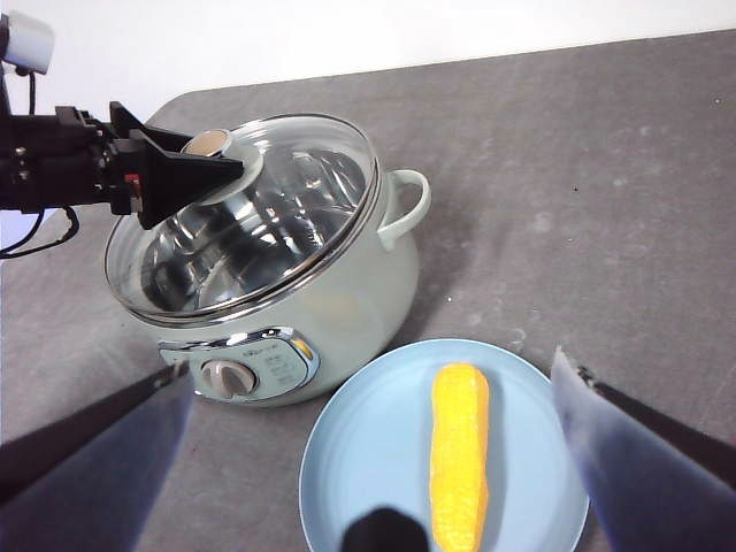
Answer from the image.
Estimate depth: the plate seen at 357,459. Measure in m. ~0.397 m.
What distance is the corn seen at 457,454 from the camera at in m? ~0.342 m.
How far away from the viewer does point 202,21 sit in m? ~0.880 m.
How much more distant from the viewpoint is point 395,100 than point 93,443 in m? ~0.674 m.
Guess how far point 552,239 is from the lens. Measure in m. ~0.491 m.
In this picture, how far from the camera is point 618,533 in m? ~0.105 m.
